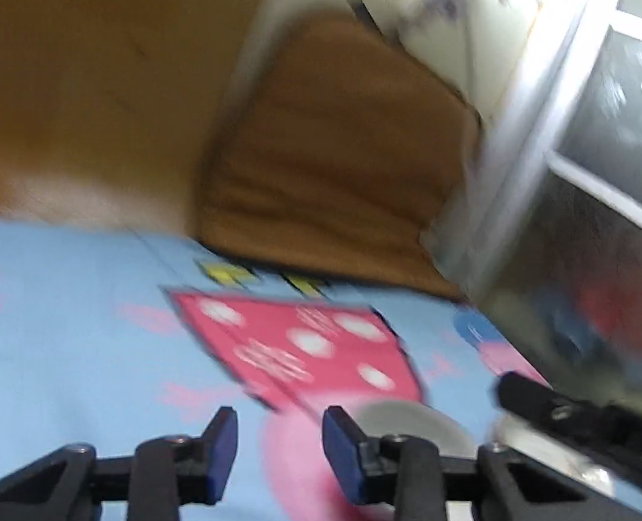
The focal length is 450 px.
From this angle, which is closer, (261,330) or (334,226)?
(261,330)

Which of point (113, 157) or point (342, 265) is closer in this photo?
point (113, 157)

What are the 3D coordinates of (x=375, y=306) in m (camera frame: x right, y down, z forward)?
(0.055, 0.046, 0.449)

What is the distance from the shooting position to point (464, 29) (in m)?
0.54

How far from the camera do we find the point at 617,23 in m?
0.53

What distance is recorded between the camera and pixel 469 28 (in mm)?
543

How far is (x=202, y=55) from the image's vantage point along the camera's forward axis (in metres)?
0.41

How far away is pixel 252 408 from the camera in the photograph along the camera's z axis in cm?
24.7

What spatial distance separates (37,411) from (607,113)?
29.26 inches

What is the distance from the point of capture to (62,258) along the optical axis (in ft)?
1.00

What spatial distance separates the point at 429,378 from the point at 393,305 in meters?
0.12

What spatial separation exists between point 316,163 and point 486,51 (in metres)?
0.33

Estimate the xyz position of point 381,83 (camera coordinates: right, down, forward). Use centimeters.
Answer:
(7.2, -20.7, 49.4)

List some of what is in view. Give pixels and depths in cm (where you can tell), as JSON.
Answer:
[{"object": "white dish", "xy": [415, 429]}, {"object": "blue cartoon-print cloth", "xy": [33, 333], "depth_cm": 22.1}]

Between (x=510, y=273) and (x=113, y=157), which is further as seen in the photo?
(x=510, y=273)

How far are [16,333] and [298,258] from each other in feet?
0.96

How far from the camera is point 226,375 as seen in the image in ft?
0.87

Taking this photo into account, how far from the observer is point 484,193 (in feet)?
2.24
